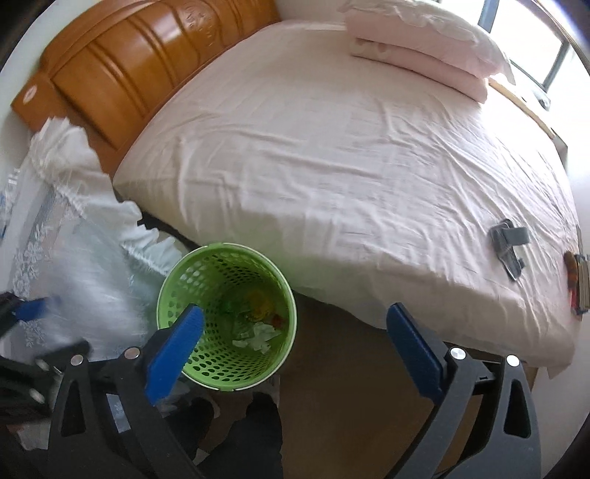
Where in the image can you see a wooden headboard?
(121,62)

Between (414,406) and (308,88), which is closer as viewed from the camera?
(308,88)

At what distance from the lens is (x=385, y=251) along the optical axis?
1.302 ft

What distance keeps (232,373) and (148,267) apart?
263mm

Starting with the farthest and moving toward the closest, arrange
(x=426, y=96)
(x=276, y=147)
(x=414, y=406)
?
(x=414, y=406), (x=426, y=96), (x=276, y=147)

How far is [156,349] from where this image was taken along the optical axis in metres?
0.071

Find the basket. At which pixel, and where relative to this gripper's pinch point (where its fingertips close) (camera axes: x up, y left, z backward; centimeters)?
(224, 316), offset (-16.3, 18.8, -44.2)

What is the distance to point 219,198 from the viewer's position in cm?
47.8

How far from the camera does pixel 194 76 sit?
0.709m

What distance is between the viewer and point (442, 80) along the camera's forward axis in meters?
0.605

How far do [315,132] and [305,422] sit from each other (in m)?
1.031

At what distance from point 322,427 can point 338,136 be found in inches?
40.88

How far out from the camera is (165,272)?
402mm

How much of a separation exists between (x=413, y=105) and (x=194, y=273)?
797 mm

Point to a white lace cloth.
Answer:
(74,235)

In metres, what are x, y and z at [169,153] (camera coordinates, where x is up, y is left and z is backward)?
(0.252, 0.353, -0.540)

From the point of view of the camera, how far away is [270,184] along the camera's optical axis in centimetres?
47.6

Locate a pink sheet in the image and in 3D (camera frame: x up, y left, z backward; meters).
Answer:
(350, 147), at (0.230, -0.137, -0.506)

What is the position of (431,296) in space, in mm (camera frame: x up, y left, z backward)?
(-107, -275, -387)

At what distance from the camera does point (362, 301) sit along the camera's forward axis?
1.489ft

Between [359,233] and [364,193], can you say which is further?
[364,193]
